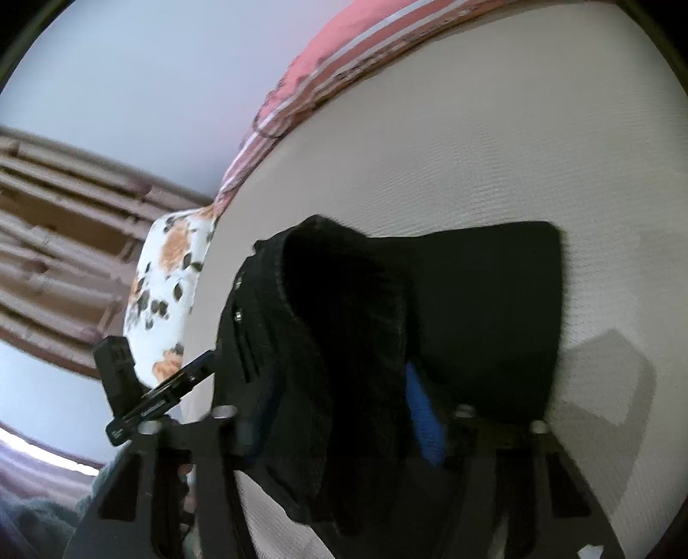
At what distance from the camera does the pants at <485, 317> appear? [inches]
~4 in

Is the spot at pixel <512, 384> less than 2 in away from where the picture was taken? Answer yes or no.
No

how far away is the spot at pixel <540, 241> from the spot at pixel <478, 336>
[inches]
~2 in

Estimate depth: the spot at pixel <478, 336>. [inches]
~4 in

Depth reading at the spot at pixel <434, 149>? [inches]
~6 in

camera to the spot at pixel <540, 241> distance pls
[inches]
~4 in

How far is the spot at pixel <498, 257> from me, looking through this camera? [inches]
~4 in

Work out how far the spot at pixel <235, 421> is from the camera's viewpoint. [inches]
~3 in

